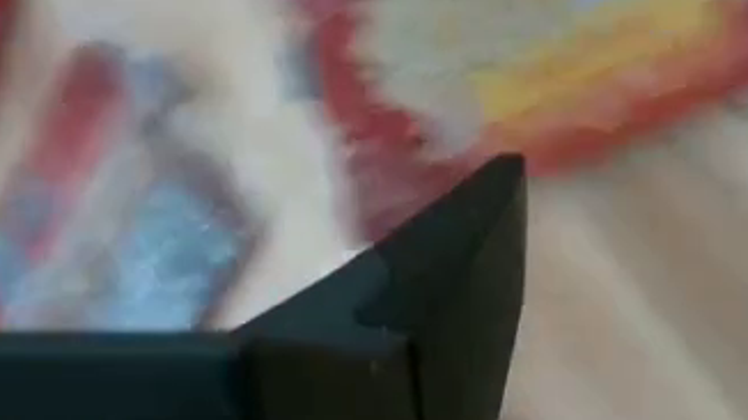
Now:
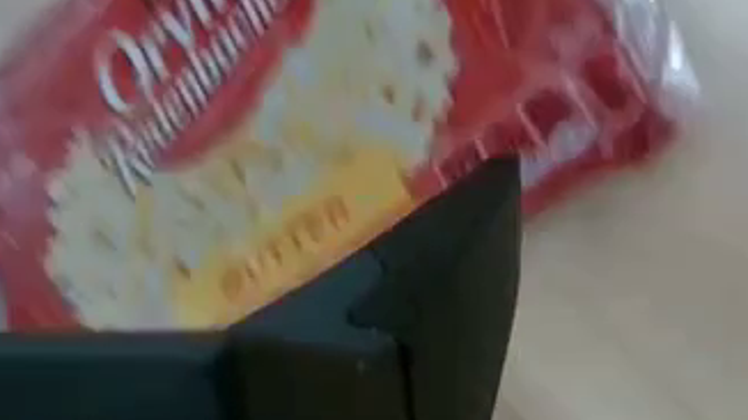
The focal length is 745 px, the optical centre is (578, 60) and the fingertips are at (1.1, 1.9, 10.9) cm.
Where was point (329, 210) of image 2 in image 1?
[631, 26]
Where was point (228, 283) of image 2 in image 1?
[529, 78]
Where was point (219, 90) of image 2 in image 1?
out of view
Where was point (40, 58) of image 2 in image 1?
out of view
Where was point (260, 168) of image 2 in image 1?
out of view
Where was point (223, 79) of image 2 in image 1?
out of view
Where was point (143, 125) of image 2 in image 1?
out of view
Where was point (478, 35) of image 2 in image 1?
out of view
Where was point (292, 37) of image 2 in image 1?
out of view
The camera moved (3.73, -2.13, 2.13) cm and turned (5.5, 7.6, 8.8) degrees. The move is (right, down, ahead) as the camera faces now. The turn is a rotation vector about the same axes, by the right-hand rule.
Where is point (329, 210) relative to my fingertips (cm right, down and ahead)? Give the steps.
In image 1: (631, 26)
Lens distortion: small
Without the rotation = (631, 26) rotated by (-5.5, -7.6, -8.8) degrees = (532, 97)
Parallax in x = 532 - 329 = 203 px
Pixels from centre = 532 - 578 = -46 px
Depth = (focal length * move right - pixels from centre * move ahead) / parallax = (745 * 3.73 - (-46) * 2.13) / 203 = (2778.85 - (-97.98)) / 203 = 2876.83 / 203 = 14.2 cm
Right of the camera = (x - centre x) * depth / focal length = (329 - 578) * 14.2 / 745 = -4.7 cm
Down from the camera = (y - centre y) * depth / focal length = (210 - 60) * 14.2 / 745 = 2.9 cm
From the fingertips = (right, down, depth) - fingertips = (-4.7, 2.9, 14.2) - (1.1, 1.9, 10.9) = (-5.8, 1.0, 3.3) cm
If I closed now, would that point be between the fingertips? no
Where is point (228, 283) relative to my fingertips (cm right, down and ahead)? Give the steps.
In image 1: (529, 78)
Lens distortion: small
Without the rotation = (529, 78) rotated by (-5.5, -7.6, -8.8) degrees = (437, 166)
Parallax in x = 437 - 228 = 209 px
Pixels from centre = 437 - 578 = -141 px
Depth = (focal length * move right - pixels from centre * move ahead) / parallax = (745 * 3.73 - (-141) * 2.13) / 209 = (2778.85 - (-300.33)) / 209 = 3079.18 / 209 = 14.7 cm
Right of the camera = (x - centre x) * depth / focal length = (228 - 578) * 14.7 / 745 = -6.9 cm
Down from the camera = (y - centre y) * depth / focal length = (283 - 60) * 14.7 / 745 = 4.4 cm
From the fingertips = (right, down, depth) - fingertips = (-6.9, 4.4, 14.7) - (1.1, 1.9, 10.9) = (-8.0, 2.5, 3.8) cm
If I closed now, would that point be between the fingertips? no
